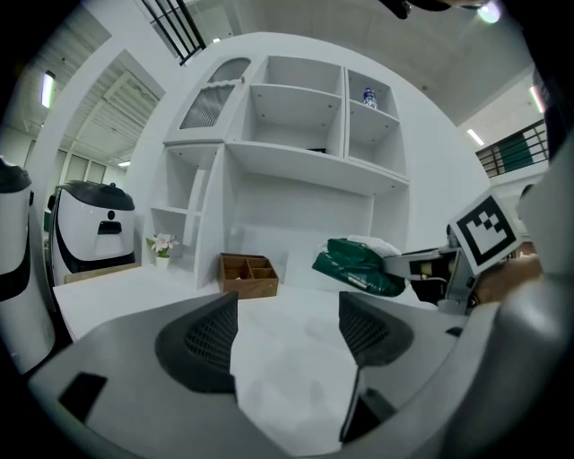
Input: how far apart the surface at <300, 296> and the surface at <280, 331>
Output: approx. 231 millimeters
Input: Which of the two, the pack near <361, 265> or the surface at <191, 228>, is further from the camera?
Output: the surface at <191, 228>
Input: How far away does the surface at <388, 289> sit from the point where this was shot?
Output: approx. 171 millimeters
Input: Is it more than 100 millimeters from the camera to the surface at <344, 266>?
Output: yep
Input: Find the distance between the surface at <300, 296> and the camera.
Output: approx. 503 millimeters
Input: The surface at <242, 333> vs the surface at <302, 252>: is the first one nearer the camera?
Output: yep
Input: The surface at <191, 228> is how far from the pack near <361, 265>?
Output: approx. 815 millimeters
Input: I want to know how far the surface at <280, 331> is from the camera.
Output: approx. 283 millimeters
